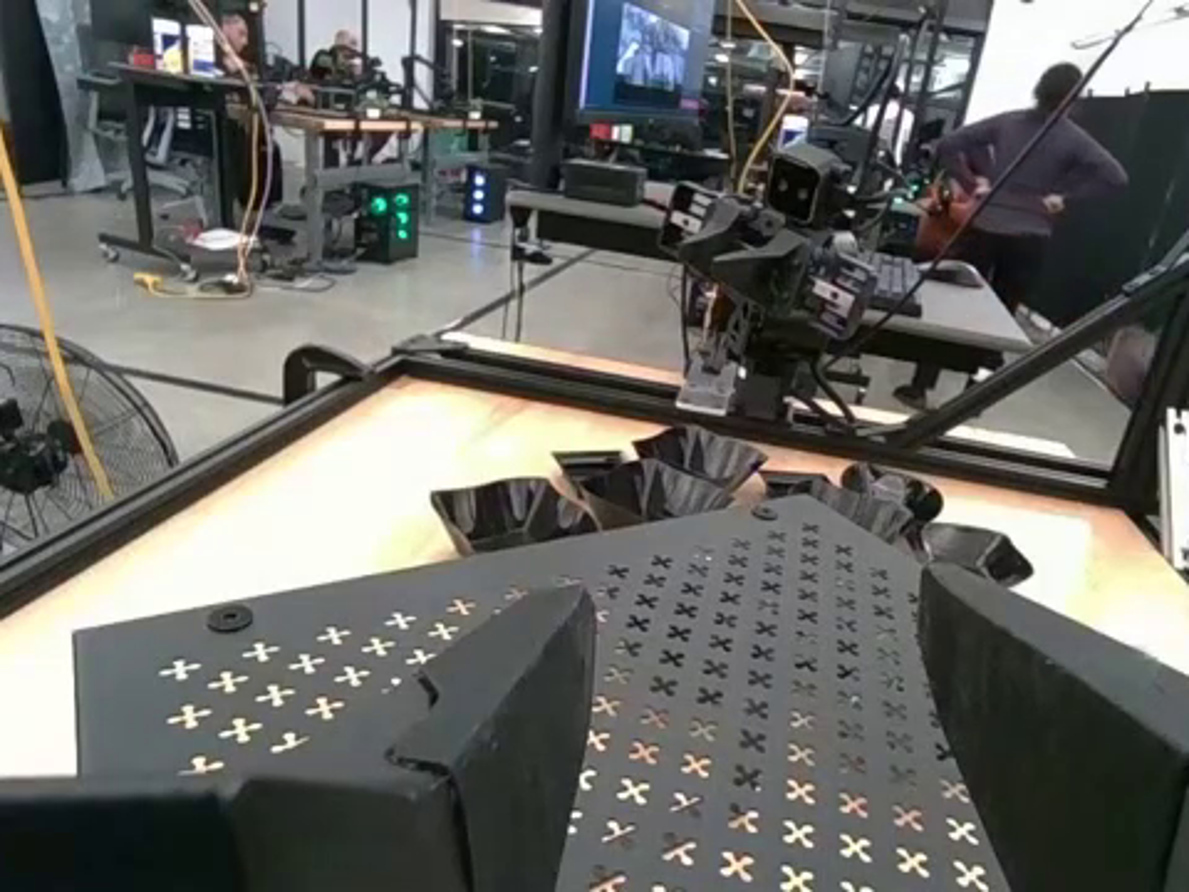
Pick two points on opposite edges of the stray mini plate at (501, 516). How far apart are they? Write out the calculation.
Actual span: about 9.1 cm
Opposite edges: (443, 525), (575, 503)
Span in the image = sqrt((575 - 443)^2 + (525 - 503)^2) = 134 px
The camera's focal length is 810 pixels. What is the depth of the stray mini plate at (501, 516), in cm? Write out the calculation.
Depth = focal length * actual span / span in the image = 810 * 9.1 / 134 = 55.0 cm
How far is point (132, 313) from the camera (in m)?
3.651
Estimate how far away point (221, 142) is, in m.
4.043
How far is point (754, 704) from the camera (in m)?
0.199
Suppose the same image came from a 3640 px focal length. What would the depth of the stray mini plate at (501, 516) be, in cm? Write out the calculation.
Depth = focal length * actual span / span in the image = 3640 * 9.1 / 134 = 247.2 cm
